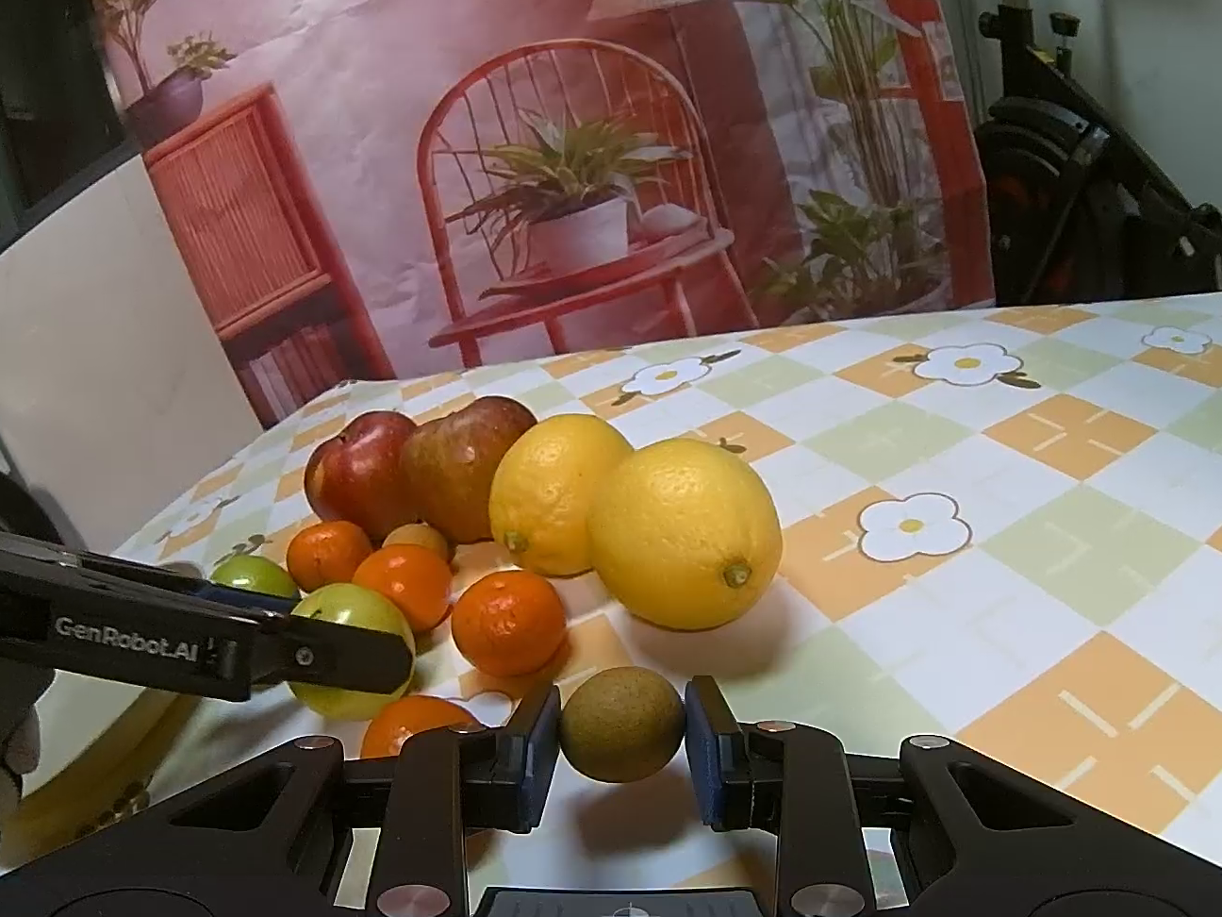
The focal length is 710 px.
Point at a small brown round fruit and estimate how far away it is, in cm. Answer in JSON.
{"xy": [620, 725], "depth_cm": 12.6}
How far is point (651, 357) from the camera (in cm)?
46.8
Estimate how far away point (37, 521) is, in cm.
100.2
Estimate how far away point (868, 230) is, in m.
1.014
